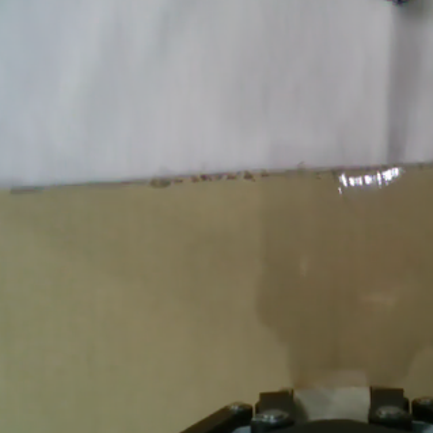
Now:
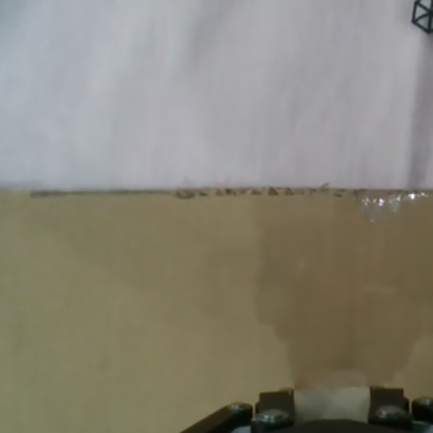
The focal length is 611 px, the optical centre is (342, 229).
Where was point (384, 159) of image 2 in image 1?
[361, 136]
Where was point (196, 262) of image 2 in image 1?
[176, 251]
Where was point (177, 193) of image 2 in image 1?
[152, 182]
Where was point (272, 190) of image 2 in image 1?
[247, 174]
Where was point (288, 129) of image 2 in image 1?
[262, 112]
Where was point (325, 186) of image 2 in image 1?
[300, 165]
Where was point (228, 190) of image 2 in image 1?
[204, 177]
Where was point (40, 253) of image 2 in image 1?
[23, 249]
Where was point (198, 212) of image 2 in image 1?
[176, 200]
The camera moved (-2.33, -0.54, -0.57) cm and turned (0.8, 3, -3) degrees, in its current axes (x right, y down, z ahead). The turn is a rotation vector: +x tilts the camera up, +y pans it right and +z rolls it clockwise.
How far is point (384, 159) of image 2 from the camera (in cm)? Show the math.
Match in image 1: (361, 136)
Lens distortion: small
Corrected for the turn = (361, 136) rotated by (-0.8, -3, 3) degrees = (334, 145)
Disparity in x = 334 − 384 = -50 px
Pixels from centre = 334 − 342 = -8 px
Depth = (focal length × move right − pixels from centre × move ahead) / disparity = (611 × (-2.33) − (-8) × (-0.57)) / (-50) = (-1423.63 − 4.56) / (-50) = -1428.19 / (-50) = 28.6 cm
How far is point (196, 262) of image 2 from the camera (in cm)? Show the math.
Match in image 1: (176, 251)
Lens distortion: small
Corrected for the turn = (176, 251) rotated by (-0.8, -3, 3) degrees = (140, 250)
Disparity in x = 140 − 196 = -56 px
Pixels from centre = 140 − 342 = -202 px
Depth = (focal length × move right − pixels from centre × move ahead) / disparity = (611 × (-2.33) − (-202) × (-0.57)) / (-56) = (-1423.63 − 115.14) / (-56) = -1538.77 / (-56) = 27.5 cm
